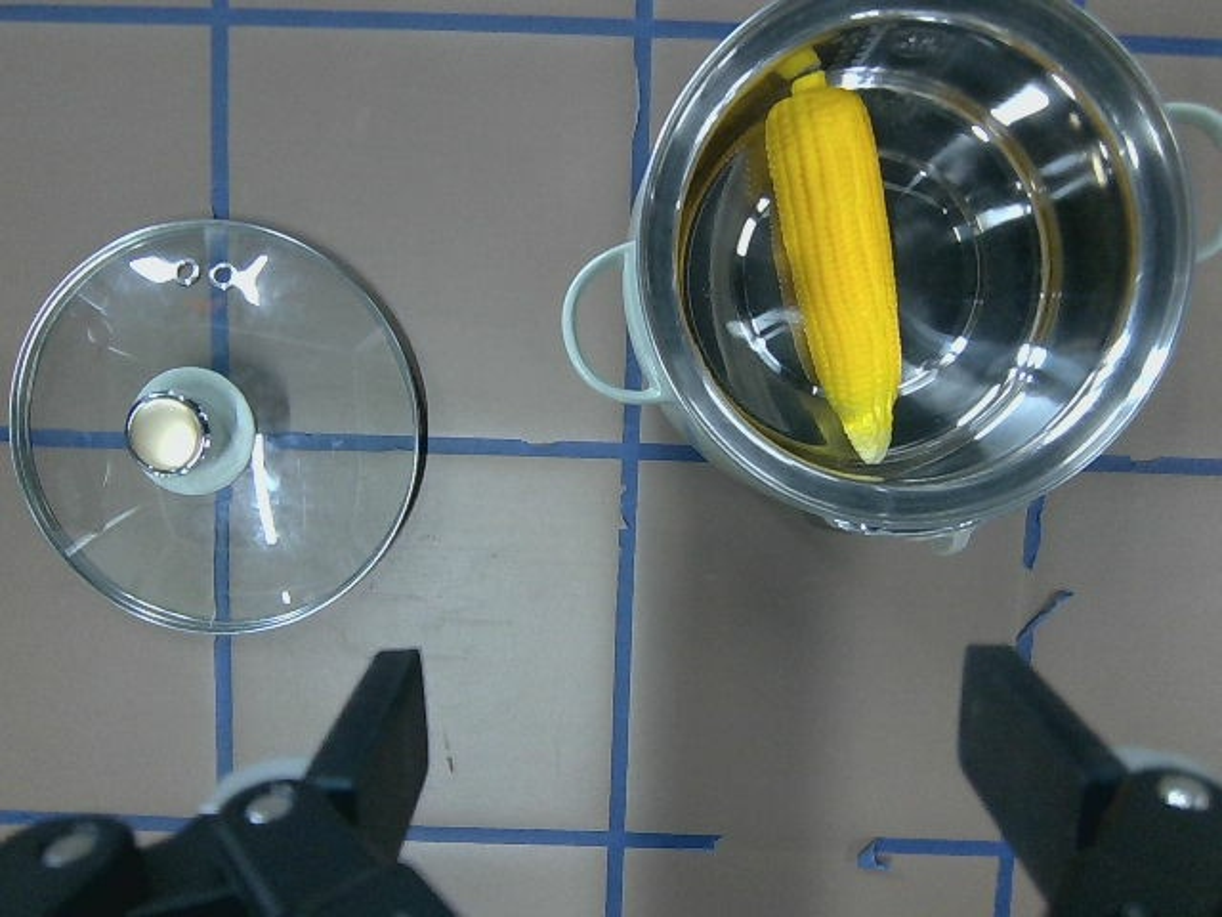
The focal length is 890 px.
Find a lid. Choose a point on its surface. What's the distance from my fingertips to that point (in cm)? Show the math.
Where the fingertips would meet: at (690, 672), depth ≈ 15.9 cm
Lid: at (216, 449), depth ≈ 47.3 cm
Forward = object depth − fingertip depth = 47.3 − 15.9 = 31.4 cm
Right of the fingertips ≈ -22.9 cm
Down from the fingertips ≈ -4.2 cm
Straight-line distance = √(forward² + right² + down²) = √(31.4² + (-22.9)² + (-4.2)²) = 39.1 cm
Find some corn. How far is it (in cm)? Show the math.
Location: (841, 287)
Edges: (810, 73), (869, 463)
Size in pixels = √((869 − 810)² + (463 − 73)²) = 394 px
True size ≈ 18.7 cm
Distance = focal length × true size / size in pixels = 890 × 18.7 / 394 = 42.2 cm
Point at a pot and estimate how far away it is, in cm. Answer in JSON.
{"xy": [650, 306], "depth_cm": 38.2}
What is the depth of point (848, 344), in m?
0.426
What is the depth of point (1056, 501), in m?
0.524
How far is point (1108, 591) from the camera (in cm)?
53.0
